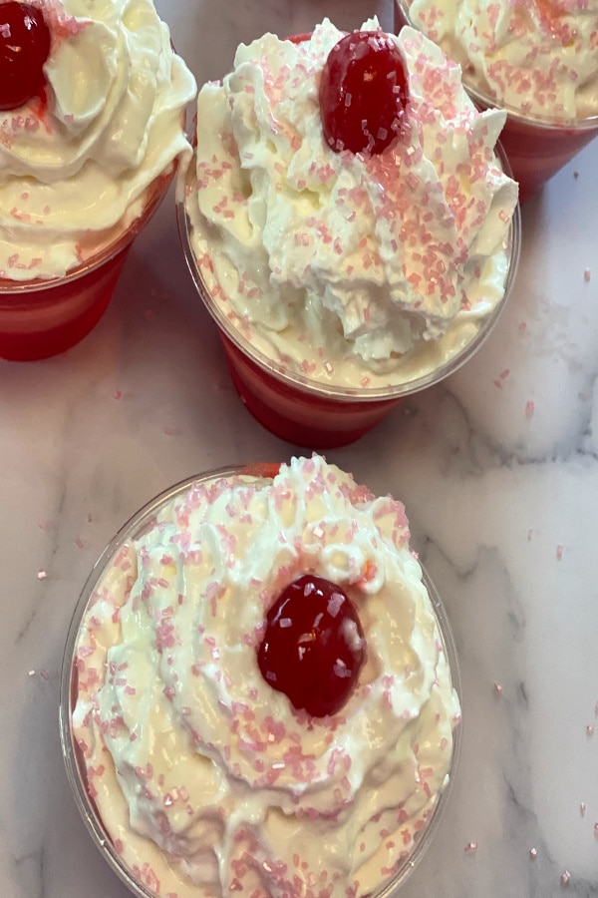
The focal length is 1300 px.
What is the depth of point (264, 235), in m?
0.286
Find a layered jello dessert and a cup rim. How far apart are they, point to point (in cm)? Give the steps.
Layered jello dessert: at (347, 225), depth ≈ 28.2 cm
Cup rim: at (344, 390), depth ≈ 29.6 cm
Difference across the image ≈ 3.5 cm
Depth difference = 29.6 - 28.2 = 1.4 cm
Distance = √(difference across the image² + depth difference²) = √(3.5² + 1.4²) = 3.8 cm
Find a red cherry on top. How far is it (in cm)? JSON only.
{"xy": [313, 646], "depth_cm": 24.7}
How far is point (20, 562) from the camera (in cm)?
31.0
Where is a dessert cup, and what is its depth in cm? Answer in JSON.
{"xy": [308, 395], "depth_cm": 30.0}
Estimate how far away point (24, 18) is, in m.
0.270
